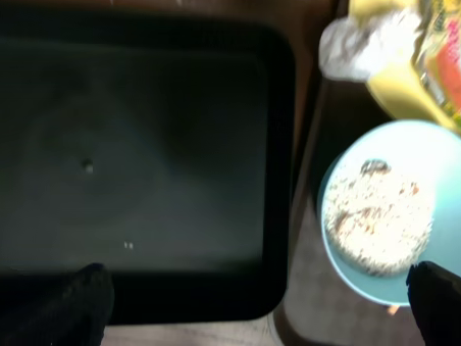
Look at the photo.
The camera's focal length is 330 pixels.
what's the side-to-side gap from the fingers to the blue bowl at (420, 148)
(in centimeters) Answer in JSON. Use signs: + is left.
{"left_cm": -12.0}

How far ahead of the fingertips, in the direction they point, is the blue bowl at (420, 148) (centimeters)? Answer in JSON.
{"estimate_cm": 15.2}

